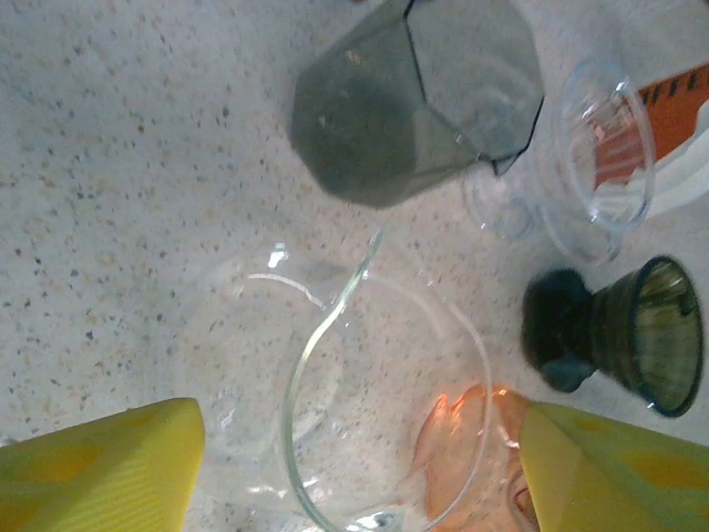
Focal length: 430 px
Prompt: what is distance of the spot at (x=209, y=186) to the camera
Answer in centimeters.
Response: 20.8 cm

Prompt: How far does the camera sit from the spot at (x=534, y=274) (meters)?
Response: 0.340 m

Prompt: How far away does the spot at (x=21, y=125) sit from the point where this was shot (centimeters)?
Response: 16.9 cm

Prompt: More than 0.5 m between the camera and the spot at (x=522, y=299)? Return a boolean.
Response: False

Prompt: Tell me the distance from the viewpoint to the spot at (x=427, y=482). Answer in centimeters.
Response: 26.6 cm

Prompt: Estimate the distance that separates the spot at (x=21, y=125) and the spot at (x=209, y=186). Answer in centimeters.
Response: 7.5 cm

